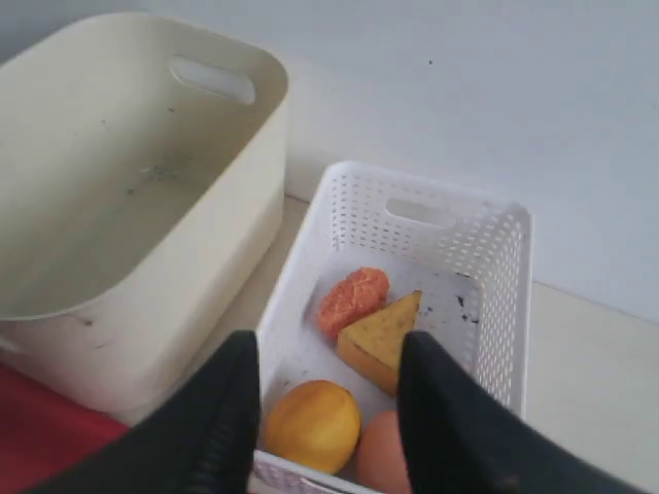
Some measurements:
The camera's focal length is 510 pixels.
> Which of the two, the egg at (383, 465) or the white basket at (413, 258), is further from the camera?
the white basket
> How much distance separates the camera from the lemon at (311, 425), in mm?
~285 millimetres
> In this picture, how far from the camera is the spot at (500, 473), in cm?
~6.5 centimetres
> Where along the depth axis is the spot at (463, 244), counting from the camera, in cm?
~38.9 centimetres
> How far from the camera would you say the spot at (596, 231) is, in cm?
~35.5 centimetres
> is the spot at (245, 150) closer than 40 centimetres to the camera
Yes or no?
yes
